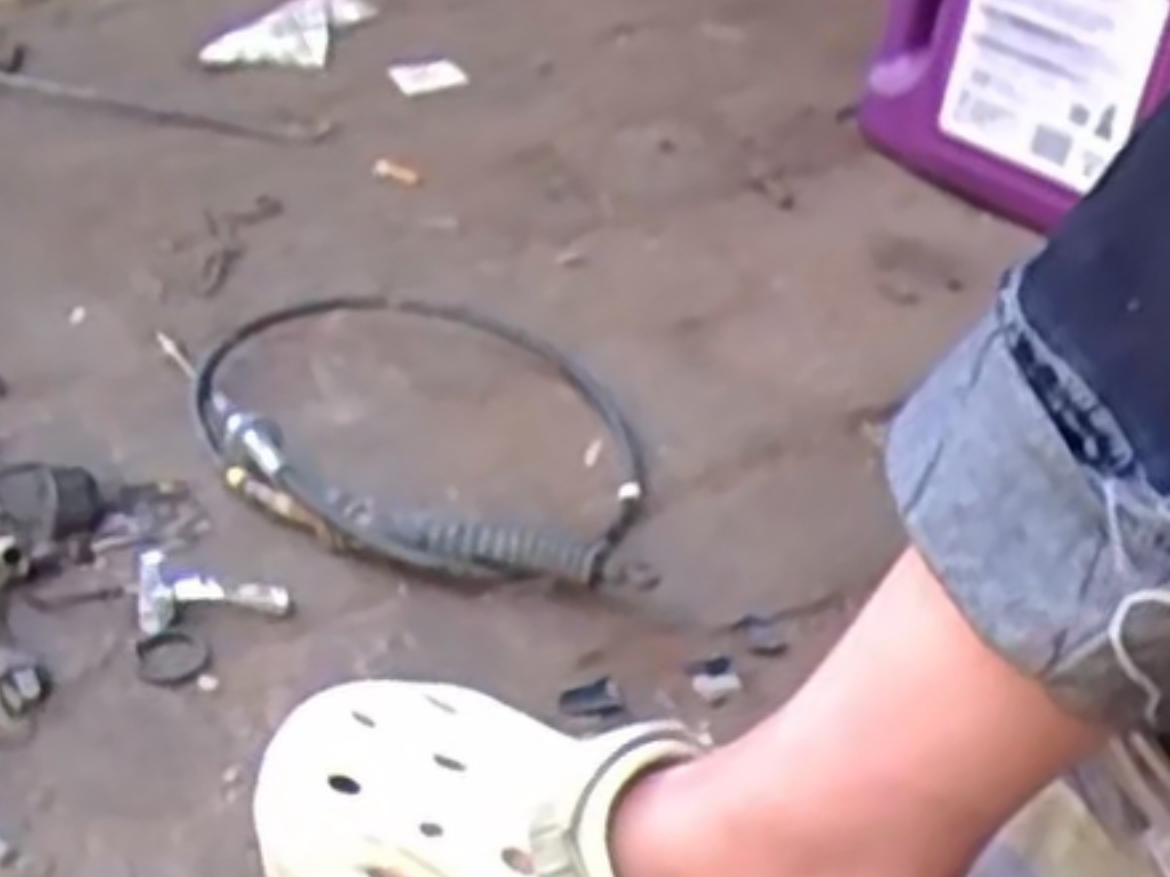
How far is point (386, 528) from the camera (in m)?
0.801
